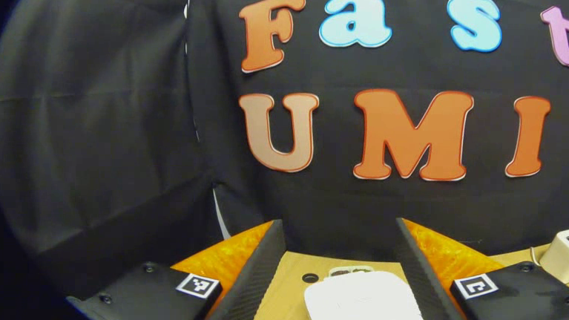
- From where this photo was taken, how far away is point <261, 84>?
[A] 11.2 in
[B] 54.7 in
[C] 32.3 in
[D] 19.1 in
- [C]
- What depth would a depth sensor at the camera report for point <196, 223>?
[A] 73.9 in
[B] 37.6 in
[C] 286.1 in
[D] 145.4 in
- [B]
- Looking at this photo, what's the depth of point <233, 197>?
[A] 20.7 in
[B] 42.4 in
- [B]
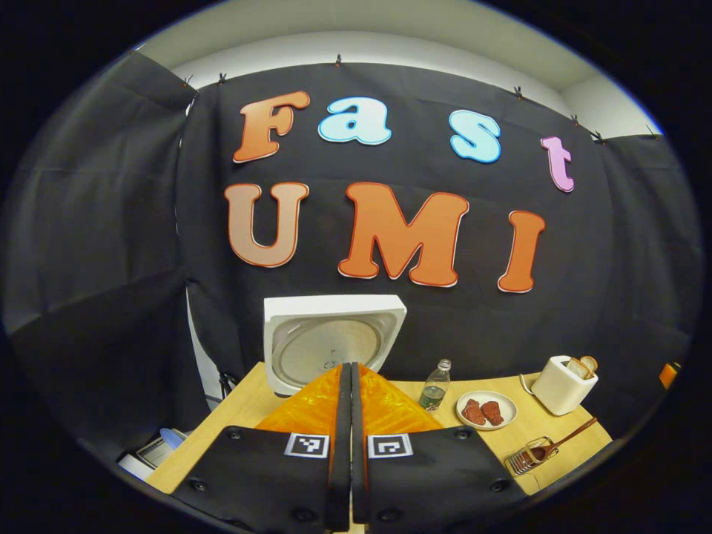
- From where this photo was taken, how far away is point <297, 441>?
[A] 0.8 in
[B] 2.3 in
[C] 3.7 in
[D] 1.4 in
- [B]
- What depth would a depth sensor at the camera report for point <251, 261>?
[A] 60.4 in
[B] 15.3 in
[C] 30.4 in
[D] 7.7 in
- [C]
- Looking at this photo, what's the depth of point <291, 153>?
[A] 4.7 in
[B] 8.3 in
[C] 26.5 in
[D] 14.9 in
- [C]
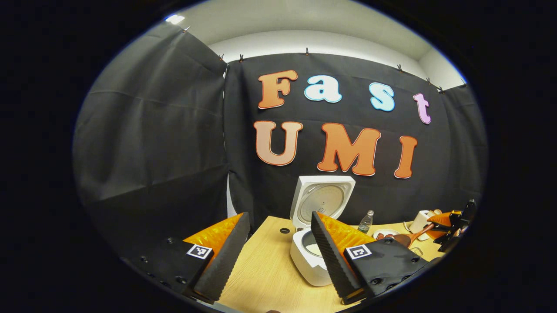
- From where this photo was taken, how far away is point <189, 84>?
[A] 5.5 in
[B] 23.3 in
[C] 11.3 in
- [B]
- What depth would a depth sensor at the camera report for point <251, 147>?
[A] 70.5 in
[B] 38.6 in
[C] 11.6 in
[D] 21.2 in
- [B]
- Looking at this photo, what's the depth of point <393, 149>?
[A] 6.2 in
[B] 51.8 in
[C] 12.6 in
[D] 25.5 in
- [D]
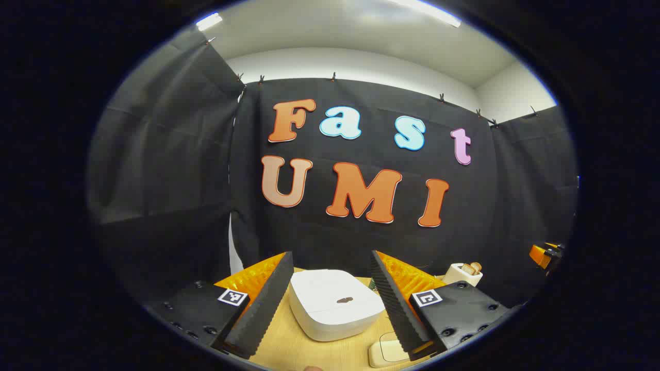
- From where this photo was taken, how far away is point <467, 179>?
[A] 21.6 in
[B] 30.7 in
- [B]
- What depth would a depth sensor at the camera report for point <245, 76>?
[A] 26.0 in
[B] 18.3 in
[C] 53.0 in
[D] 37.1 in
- [D]
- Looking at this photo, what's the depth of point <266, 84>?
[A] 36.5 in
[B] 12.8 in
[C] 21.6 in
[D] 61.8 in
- [A]
